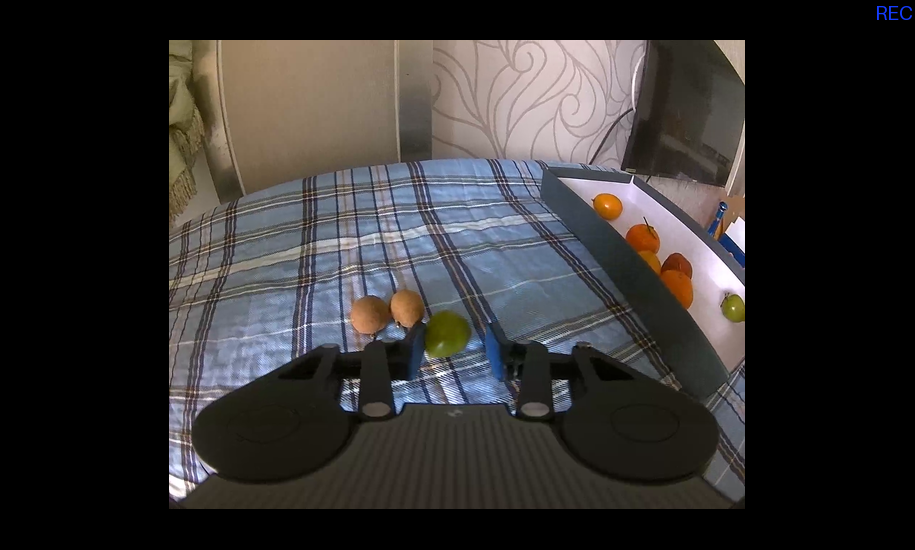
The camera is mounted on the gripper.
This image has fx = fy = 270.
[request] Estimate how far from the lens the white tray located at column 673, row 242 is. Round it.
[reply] 27 cm
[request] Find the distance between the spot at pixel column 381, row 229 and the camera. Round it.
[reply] 25 cm
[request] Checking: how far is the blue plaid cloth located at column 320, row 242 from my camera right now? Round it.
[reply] 23 cm
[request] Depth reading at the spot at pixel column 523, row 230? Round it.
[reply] 27 cm
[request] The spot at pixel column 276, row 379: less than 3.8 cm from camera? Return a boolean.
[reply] false
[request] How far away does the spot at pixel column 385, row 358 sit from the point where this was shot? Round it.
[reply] 9 cm
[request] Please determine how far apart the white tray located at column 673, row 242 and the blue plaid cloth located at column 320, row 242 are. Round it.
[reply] 41 cm
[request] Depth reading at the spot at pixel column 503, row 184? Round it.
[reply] 33 cm
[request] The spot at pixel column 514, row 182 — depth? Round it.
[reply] 33 cm
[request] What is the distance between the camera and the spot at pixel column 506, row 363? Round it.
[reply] 10 cm
